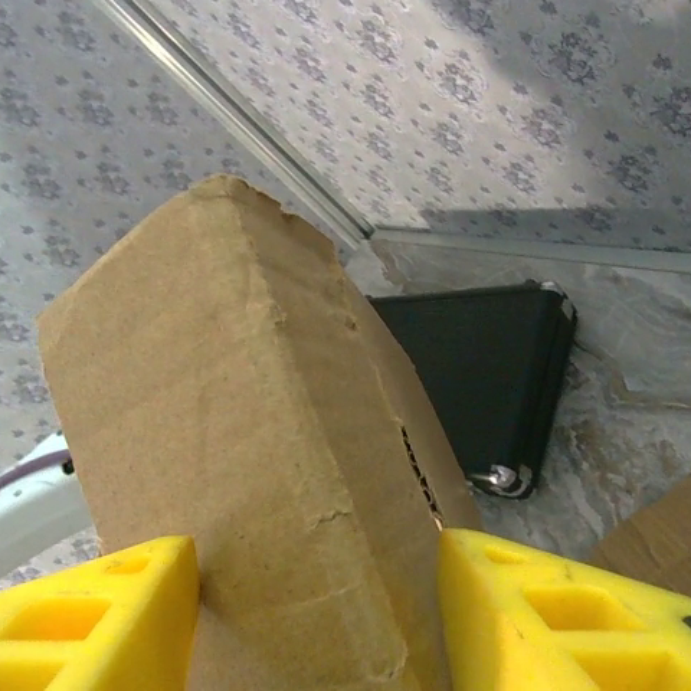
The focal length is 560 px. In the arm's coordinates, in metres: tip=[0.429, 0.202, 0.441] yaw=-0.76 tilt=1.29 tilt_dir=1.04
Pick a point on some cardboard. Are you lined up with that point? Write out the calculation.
Cardboard: pixel (241, 403)
Going straight down, the gripper lands at: (317, 559)
Error right in the picture ≈ 0.001 m
Error up in the picture ≈ 0.020 m
Picture right, in the arm's axes = (cos(yaw), sin(yaw)) = (cos(-0.76), sin(-0.76)) = (0.725, -0.689)
Picture up, in the arm's axes = (-sin(yaw), cos(yaw)) = (0.689, 0.725)
Move = error right · picture right + error up · picture up = 0.001 · (0.725, -0.689) + 0.020 · (0.689, 0.725) = (0.015, 0.014) m
New position = tip + move = (0.429, 0.202) + (0.015, 0.014) = (0.444, 0.216) m
Length of the move = √(0.015² + 0.014²) = 0.021 m
Lined up (within 0.02 m)? 0.021 ≥ 0.02, so no
